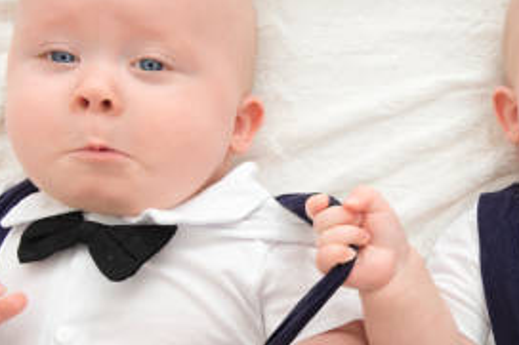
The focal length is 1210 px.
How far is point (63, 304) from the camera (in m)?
0.607
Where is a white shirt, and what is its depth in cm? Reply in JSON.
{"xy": [128, 332], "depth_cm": 60.9}
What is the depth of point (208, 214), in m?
0.621
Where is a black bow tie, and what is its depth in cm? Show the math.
Location: (98, 239)
Opposite edges: (21, 237), (163, 246)
Apparent span = √((163 − 21)² + (246 − 237)²) = 142 px
Actual span ≈ 7.1 cm
Depth = focal length × actual span ÷ apparent span = 1210 × 7.1 ÷ 142 = 60.5 cm
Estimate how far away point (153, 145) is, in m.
0.607
